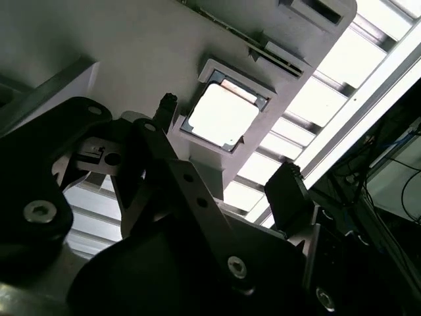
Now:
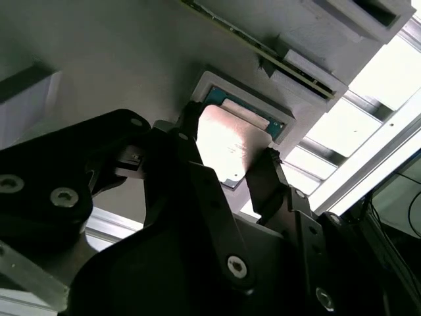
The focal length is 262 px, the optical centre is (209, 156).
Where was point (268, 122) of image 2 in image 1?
[255, 98]
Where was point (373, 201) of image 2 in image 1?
[368, 186]
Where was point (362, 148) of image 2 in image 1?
[333, 119]
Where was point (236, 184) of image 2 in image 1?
[232, 147]
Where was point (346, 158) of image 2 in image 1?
[322, 127]
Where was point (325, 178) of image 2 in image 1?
[307, 145]
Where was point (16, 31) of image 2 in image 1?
[68, 33]
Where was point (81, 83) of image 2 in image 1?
[114, 71]
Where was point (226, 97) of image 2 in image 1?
[224, 78]
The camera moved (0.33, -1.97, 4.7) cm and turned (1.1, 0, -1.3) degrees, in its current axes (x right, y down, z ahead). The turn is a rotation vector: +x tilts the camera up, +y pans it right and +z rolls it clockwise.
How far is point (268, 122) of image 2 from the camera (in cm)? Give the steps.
Same point in image 1: (255, 98)
Lens distortion: small
Without the rotation = (255, 98) rotated by (-1.1, 0, 1.3) degrees = (256, 104)
Shift in y = 104 - 122 = -18 px
Pixels from centre = 104 - 156 = -52 px
Depth = (focal length * move down - pixels from centre * move ahead) / shift = (262 * (-1.97) - (-52) * 4.7) / (-18) = (-516.14 - (-244.4)) / (-18) = -271.74 / (-18) = 15.1 cm
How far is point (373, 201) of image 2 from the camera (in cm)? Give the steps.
Same point in image 1: (368, 186)
Lens distortion: small
Without the rotation = (368, 186) rotated by (-1.1, 0, 1.3) degrees = (368, 195)
Shift in y = 195 - 201 = -6 px, too small to triangulate
Depth: about 113.7 cm
